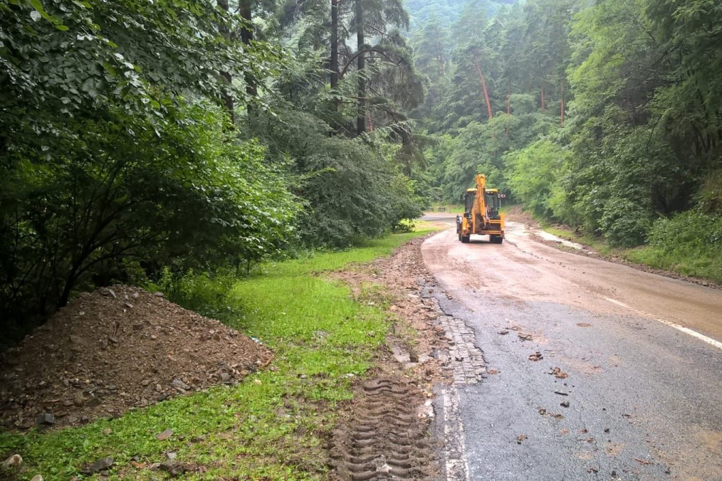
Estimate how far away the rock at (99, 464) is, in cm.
316.0
